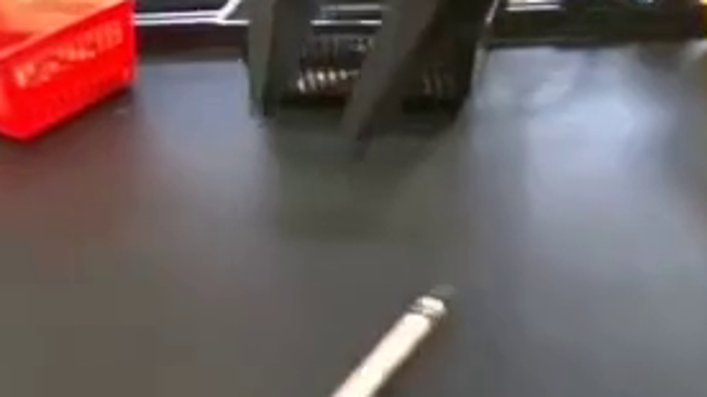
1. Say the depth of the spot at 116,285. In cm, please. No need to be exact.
Looks like 37 cm.
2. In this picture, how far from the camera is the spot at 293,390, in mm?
302 mm or so.
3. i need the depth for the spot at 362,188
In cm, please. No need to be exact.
42 cm, roughly.
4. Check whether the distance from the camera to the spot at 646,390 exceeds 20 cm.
yes
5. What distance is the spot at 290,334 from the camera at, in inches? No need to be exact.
13 in, roughly.
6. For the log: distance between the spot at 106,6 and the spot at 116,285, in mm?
213 mm or so.
